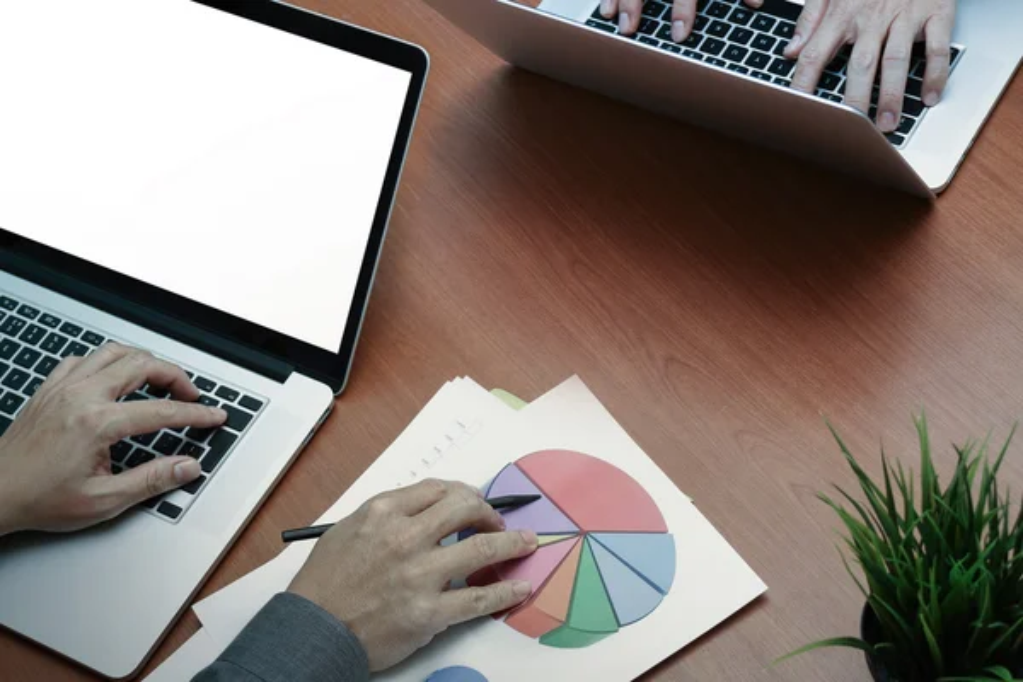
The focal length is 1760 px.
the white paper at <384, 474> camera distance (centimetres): 115
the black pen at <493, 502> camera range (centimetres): 112
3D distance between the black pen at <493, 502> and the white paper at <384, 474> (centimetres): 8
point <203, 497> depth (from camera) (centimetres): 115
